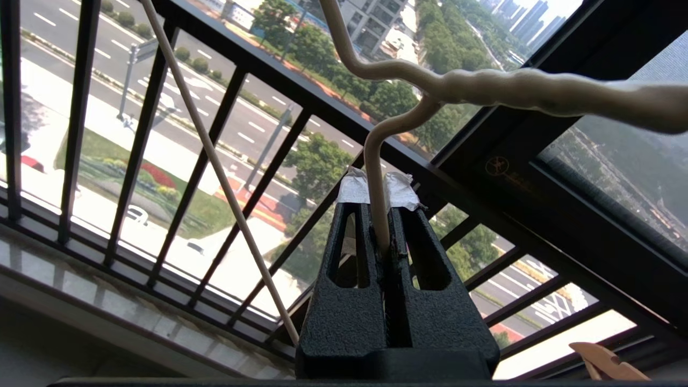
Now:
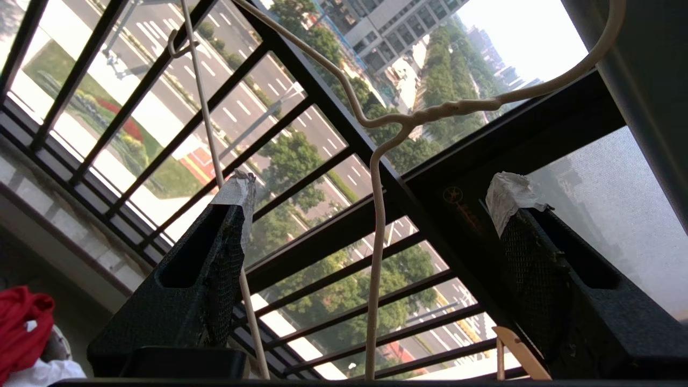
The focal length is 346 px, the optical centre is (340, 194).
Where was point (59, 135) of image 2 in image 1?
[82, 219]
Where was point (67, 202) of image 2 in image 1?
[109, 282]
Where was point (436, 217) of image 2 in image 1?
[485, 196]
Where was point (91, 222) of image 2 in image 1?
[137, 295]
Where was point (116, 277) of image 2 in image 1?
[176, 343]
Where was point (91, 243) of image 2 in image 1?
[142, 316]
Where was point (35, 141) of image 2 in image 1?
[61, 233]
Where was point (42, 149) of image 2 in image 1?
[69, 239]
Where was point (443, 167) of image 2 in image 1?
[476, 138]
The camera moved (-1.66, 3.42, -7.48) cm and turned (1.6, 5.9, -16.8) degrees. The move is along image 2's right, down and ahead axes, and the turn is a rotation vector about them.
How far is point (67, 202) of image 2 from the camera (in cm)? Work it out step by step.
Match in image 1: (109, 282)
Lens distortion: small
With the camera's turn undone = (109, 282) rotated by (-1.6, -5.9, 16.8) degrees = (33, 217)
Disparity in x = 33 - 67 = -34 px
Pixels from centre = 33 - 340 = -307 px
Depth = (focal length * move right - pixels from centre * move ahead) / disparity = (346 * (-1.66) - (-307) * (-7.48)) / (-34) = (-574.36 - 2296.36) / (-34) = -2870.72 / (-34) = 84.4 cm
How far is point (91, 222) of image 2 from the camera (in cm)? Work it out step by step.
Match in image 1: (137, 295)
Lens distortion: small
With the camera's turn undone = (137, 295) rotated by (-1.6, -5.9, 16.8) degrees = (60, 240)
Disparity in x = 60 - 91 = -31 px
Pixels from centre = 60 - 340 = -280 px
Depth = (focal length * move right - pixels from centre * move ahead) / disparity = (346 * (-1.66) - (-280) * (-7.48)) / (-31) = (-574.36 - 2094.4) / (-31) = -2668.76 / (-31) = 86.1 cm
